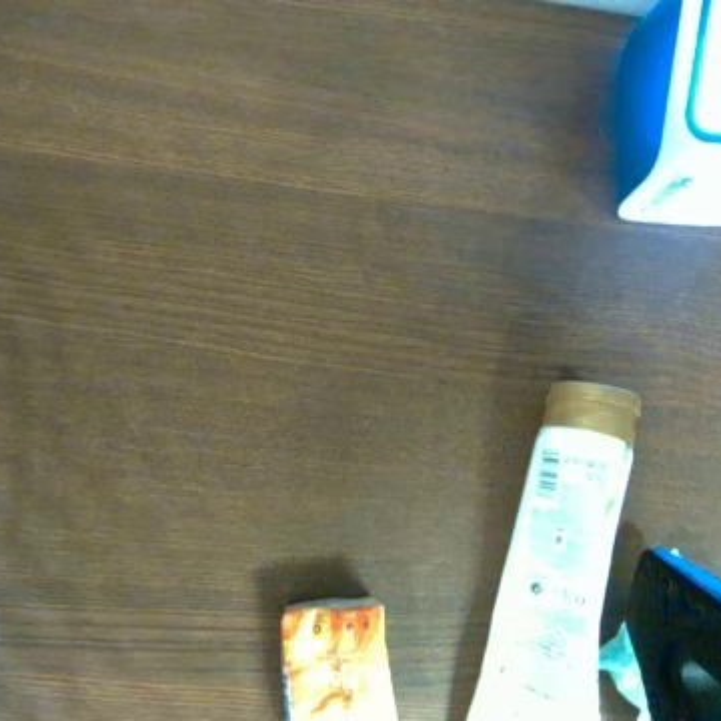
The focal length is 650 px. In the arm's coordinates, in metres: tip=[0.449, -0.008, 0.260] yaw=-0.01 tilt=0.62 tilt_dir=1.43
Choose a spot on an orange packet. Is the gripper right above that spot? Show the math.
Orange packet: pixel (335, 657)
Going straight down, the gripper lands at: (262, 500)
Gap right in the image ≈ 0.039 m
Gap up in the image ≈ -0.077 m
Image right, in the arm's axes = (cos(yaw), sin(yaw)) = (cos(-0.01), sin(-0.01)) = (1.000, -0.010)
Image up, in the arm's axes = (-sin(yaw), cos(yaw)) = (0.010, 1.000)
Move = gap right × image right + gap up × image up = 0.039 × (1.000, -0.010) + (-0.077) × (0.010, 1.000) = (0.038, -0.077) m
Goal = tip + move = (0.449, -0.008) + (0.038, -0.077) = (0.487, -0.085) m
Distance to move = √(0.038² + (-0.077)²) = 0.086 m
Lined up (within 0.02 m)? 0.086 ≥ 0.02, so no
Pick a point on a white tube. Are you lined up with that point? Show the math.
White tube: pixel (565, 541)
Going straight down, the gripper lands at: (262, 500)
Gap right in the image ≈ 0.159 m
Gap up in the image ≈ -0.018 m
Image right, in the arm's axes = (cos(yaw), sin(yaw)) = (cos(-0.01), sin(-0.01)) = (1.000, -0.010)
Image up, in the arm's axes = (-sin(yaw), cos(yaw)) = (0.010, 1.000)
Move = gap right × image right + gap up × image up = 0.159 × (1.000, -0.010) + (-0.018) × (0.010, 1.000) = (0.159, -0.020) m
Goal = tip + move = (0.449, -0.008) + (0.159, -0.020) = (0.608, -0.028) m
Distance to move = √(0.159² + (-0.020)²) = 0.160 m
Lined up (within 0.02 m)? 0.160 ≥ 0.02, so no
